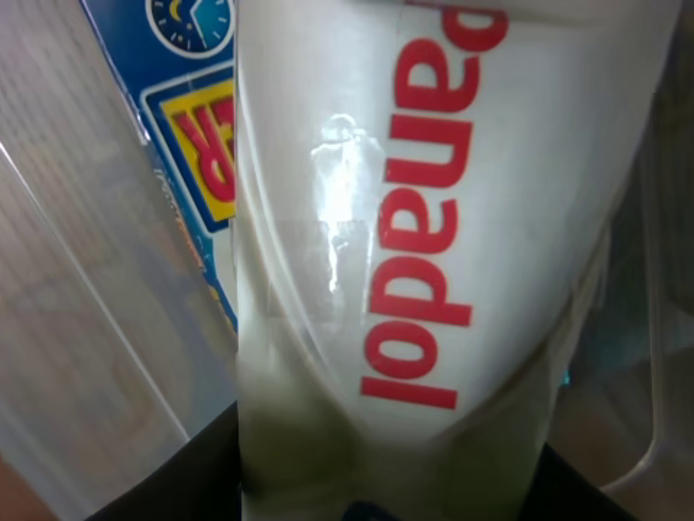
(1) Figure out whether the spot at x=631, y=203 or the spot at x=184, y=471 is nearer the camera.
Solution: spot at x=184, y=471
(2) Is the camera closer to the spot at x=506, y=411 than to the spot at x=5, y=219? Return a boolean.
Solution: True
(3) how far away is the spot at x=519, y=471 from the camera in this shot
Use m. Just the number.
Solution: 0.063
(4) How far away does the spot at x=490, y=377 sit from the point where this was shot? Use m. Just the number.
Solution: 0.060
(5) Quick one: depth of the spot at x=301, y=343? Use m. Just the number.
Solution: 0.064
